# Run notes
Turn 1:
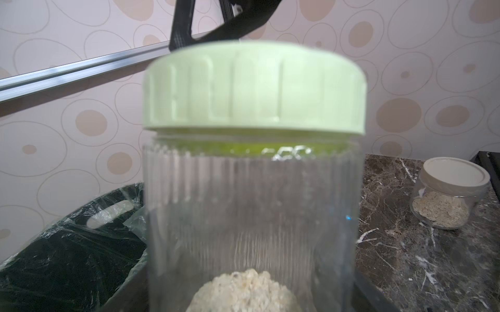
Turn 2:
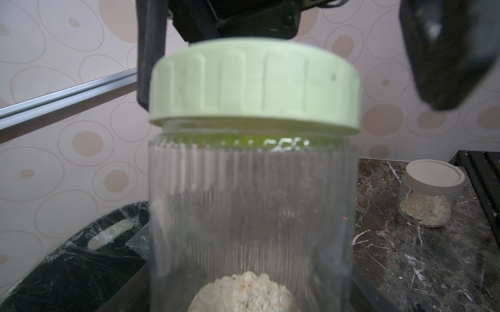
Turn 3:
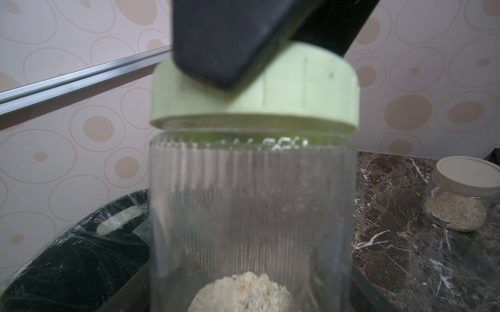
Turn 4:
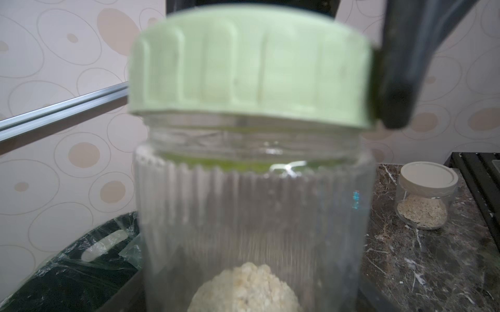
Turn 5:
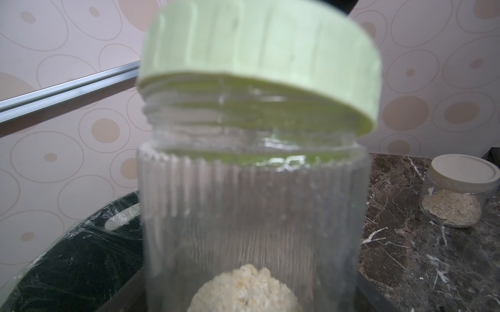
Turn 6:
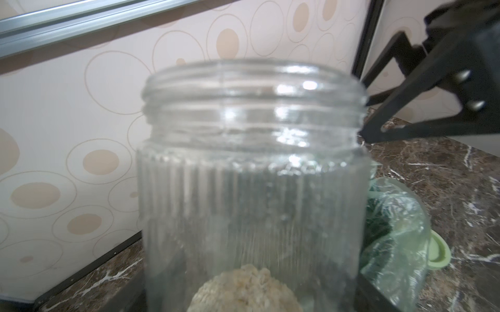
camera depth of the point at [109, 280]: 40cm.
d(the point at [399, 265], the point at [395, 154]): 50cm.
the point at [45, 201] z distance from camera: 33cm.
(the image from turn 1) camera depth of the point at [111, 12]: 42cm.
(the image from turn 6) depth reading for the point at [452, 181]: 45cm.
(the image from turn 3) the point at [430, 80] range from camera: 45cm.
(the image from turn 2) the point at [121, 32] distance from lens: 46cm.
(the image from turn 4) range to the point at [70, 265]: 25cm.
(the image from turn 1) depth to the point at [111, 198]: 27cm.
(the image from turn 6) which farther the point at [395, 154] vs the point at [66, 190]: The point at [395, 154].
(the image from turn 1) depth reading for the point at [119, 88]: 45cm.
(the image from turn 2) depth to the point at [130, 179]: 51cm.
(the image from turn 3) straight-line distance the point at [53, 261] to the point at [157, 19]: 55cm.
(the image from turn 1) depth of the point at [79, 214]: 25cm.
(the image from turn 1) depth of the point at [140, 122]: 50cm.
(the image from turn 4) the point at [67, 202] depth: 41cm.
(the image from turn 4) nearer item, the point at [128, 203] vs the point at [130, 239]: The point at [130, 239].
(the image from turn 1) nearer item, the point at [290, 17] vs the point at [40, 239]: The point at [40, 239].
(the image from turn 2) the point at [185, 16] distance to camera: 10cm.
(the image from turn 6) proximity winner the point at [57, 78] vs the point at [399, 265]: The point at [399, 265].
